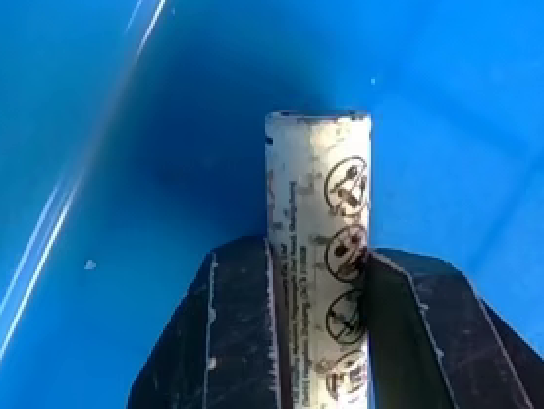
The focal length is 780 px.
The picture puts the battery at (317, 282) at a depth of 112 mm.
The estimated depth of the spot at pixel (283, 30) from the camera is 116 mm.
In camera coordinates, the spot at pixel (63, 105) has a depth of 103 mm.
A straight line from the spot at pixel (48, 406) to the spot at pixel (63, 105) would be 51 mm long.
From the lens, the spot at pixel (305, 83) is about 117 mm away.
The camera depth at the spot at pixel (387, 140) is 122 mm.
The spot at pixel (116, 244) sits 118 mm from the camera.
